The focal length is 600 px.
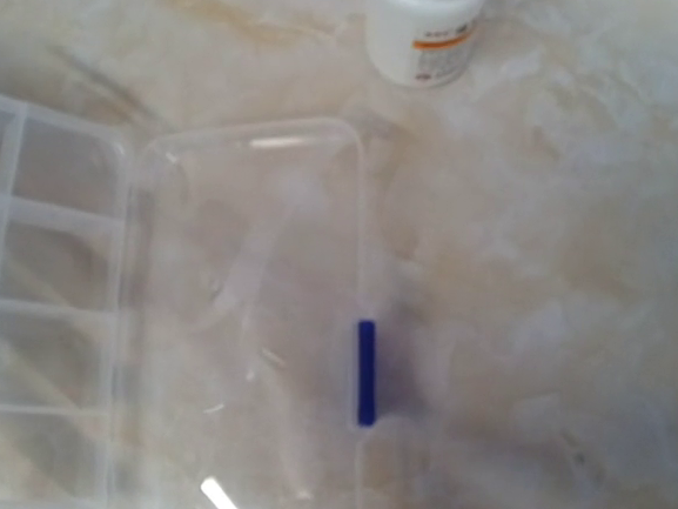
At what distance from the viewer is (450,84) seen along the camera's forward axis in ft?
0.586

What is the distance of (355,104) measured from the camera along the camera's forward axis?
0.177 metres

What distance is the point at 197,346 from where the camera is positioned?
16.0cm

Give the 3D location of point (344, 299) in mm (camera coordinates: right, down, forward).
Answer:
(2, 12, 163)

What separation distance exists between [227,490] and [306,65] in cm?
12.6

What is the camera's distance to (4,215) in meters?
0.171

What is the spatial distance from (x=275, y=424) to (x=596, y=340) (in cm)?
9.1

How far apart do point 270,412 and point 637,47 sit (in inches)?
6.42

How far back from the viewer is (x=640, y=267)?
0.163 metres

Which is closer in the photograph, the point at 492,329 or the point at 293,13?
the point at 492,329

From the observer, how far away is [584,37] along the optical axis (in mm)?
183

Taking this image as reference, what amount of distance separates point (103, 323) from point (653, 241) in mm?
161

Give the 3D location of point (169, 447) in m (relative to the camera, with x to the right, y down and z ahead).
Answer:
(-0.045, 0.052, 0.153)

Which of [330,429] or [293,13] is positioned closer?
[330,429]

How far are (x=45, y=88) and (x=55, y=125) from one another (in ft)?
0.050

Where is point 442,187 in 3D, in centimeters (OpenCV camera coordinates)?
(3.0, -1.9, 17.0)

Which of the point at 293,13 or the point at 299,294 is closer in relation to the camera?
the point at 299,294

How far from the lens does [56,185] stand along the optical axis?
0.173 meters

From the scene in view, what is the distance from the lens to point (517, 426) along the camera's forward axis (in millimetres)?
153

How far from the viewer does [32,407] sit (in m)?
0.156
